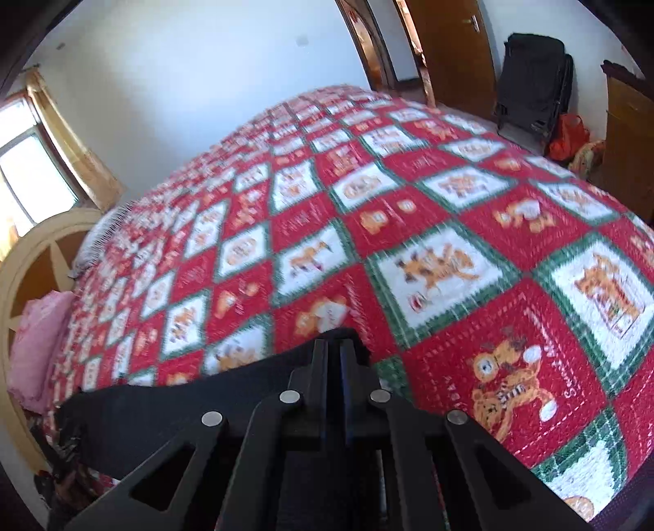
Estimate the distance from the camera to the spot at (500, 227).
Looks like 0.169 m.

Estimate the distance from the camera to the spot at (292, 342).
Looks like 0.201 m.

Estimate the distance from the camera to the spot at (279, 317).
Looks like 0.230 m.

